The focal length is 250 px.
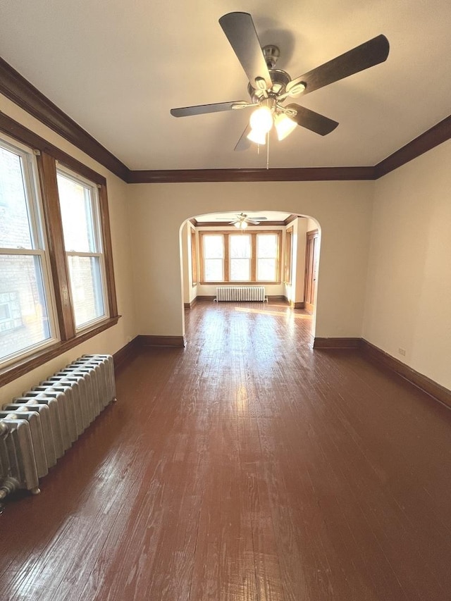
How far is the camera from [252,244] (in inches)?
323

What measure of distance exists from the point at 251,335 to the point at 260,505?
10.9ft

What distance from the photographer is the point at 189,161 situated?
3.30 metres

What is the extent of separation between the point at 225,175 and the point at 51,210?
2359mm

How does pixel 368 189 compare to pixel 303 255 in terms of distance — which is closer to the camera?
pixel 368 189

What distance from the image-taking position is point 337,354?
152 inches

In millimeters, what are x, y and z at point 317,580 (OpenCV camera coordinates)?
(426, 1298, 1135)

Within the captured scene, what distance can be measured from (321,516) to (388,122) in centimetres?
327

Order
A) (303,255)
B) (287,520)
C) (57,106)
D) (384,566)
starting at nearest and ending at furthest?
1. (384,566)
2. (287,520)
3. (57,106)
4. (303,255)

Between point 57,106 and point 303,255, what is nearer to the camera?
point 57,106

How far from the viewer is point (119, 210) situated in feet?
11.6

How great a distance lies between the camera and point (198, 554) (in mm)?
1239

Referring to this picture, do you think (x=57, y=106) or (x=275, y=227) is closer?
(x=57, y=106)

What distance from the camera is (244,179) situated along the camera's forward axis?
3676 mm

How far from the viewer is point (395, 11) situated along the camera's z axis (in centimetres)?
129

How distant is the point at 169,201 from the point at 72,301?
2114 millimetres

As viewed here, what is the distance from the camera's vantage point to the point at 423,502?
1.51m

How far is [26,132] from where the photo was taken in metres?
1.91

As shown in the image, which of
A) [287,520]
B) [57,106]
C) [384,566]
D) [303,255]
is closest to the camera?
[384,566]

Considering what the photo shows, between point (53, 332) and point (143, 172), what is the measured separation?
8.63ft

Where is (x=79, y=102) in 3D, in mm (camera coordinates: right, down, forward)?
(-1208, -1644, 2035)

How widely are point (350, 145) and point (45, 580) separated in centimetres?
422

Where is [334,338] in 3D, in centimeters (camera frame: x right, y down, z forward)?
(180, 63, 405)
